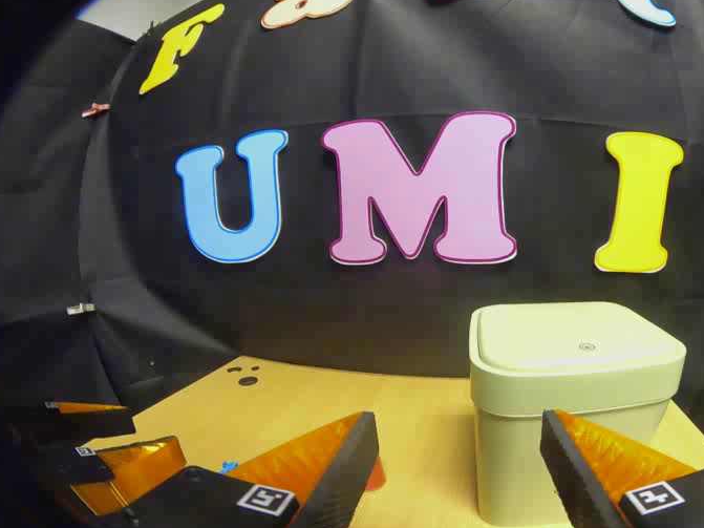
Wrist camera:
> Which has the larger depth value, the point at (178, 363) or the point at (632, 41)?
The point at (178, 363)
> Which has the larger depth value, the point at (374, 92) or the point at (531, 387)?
The point at (374, 92)
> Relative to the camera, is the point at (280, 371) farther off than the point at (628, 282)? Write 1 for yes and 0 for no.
1
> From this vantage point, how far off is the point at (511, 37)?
Approximately 43.2 cm
